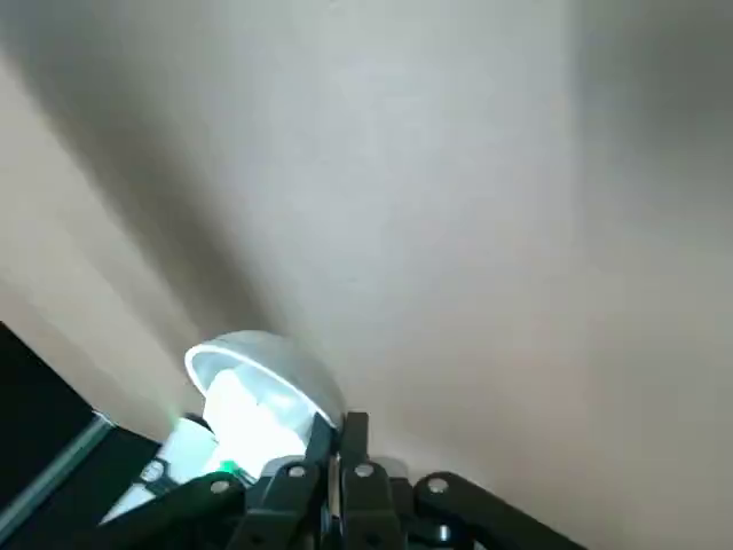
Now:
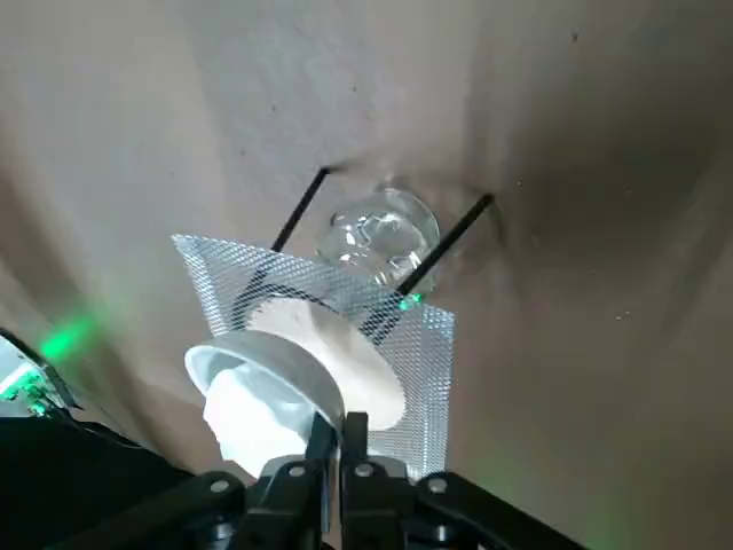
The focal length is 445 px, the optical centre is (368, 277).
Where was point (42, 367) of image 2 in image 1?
hidden
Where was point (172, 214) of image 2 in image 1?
[475, 251]
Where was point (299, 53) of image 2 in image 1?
out of view
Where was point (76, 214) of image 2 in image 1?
[318, 281]
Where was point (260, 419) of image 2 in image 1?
moved
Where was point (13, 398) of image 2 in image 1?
hidden
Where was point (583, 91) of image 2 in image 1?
out of view
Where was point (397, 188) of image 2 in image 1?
out of view
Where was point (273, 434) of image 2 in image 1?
moved
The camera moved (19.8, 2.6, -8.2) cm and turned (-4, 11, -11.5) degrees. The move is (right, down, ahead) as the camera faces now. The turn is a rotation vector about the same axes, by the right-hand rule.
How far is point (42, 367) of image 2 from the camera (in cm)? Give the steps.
Same point in image 1: hidden, so can't triangulate
Depth ≈ 89.4 cm
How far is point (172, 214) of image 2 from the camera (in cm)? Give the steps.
Same point in image 1: (475, 251)
Lens distortion: small
With the camera's turn undone = (475, 251) rotated by (4, -11, 11.5) degrees = (394, 234)
Shift in x = 394 - 172 = 222 px
Pixels from centre = 394 - 368 = 26 px
Depth = (focal length × move right - pixels from centre × move ahead) / shift = (445 × 19.8 - 26 × (-8.2)) / 222 = (8811 - (-213.2)) / 222 = 9024.2 / 222 = 40.6 cm
